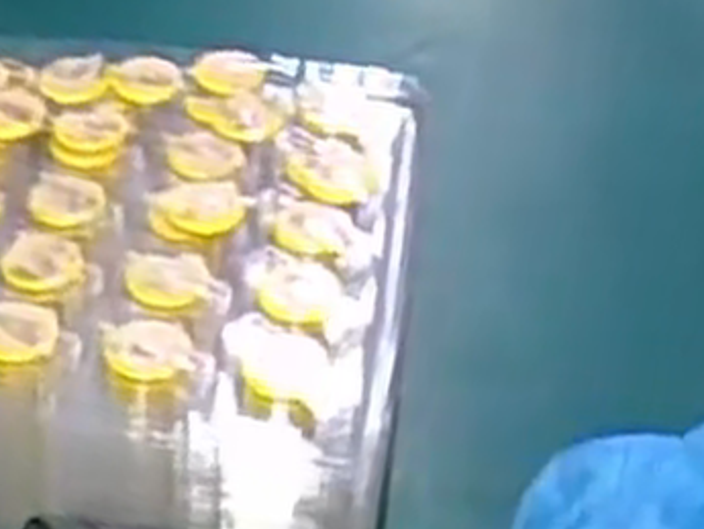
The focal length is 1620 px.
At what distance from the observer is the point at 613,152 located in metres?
0.616

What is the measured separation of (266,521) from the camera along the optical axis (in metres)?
0.369

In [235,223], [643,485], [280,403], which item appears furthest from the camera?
[235,223]

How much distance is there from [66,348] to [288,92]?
0.372 ft

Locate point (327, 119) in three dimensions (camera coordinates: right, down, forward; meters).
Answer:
(-0.007, -0.038, 0.436)

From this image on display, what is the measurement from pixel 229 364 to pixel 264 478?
27 millimetres

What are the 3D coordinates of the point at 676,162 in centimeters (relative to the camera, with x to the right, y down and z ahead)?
(11.6, -3.7, 62.1)

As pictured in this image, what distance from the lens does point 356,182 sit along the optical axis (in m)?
0.410

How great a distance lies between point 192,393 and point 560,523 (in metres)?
0.083

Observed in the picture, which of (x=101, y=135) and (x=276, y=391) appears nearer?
(x=276, y=391)

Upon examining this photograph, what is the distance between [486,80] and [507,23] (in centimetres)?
3.4

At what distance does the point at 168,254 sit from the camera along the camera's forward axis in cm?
38.7

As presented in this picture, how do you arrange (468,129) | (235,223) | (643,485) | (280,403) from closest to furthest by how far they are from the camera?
(643,485)
(280,403)
(235,223)
(468,129)

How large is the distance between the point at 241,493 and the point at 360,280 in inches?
2.34

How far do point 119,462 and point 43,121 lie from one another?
0.107 metres

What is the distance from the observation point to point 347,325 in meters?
0.380

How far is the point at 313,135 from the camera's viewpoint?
16.82 inches

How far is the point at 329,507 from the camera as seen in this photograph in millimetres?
363

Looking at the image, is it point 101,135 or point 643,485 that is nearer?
point 643,485

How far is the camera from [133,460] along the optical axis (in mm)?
360

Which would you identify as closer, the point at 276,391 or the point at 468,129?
the point at 276,391

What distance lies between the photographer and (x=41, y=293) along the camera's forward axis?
377mm

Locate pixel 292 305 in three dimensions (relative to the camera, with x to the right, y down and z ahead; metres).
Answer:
(-0.014, 0.009, 0.379)
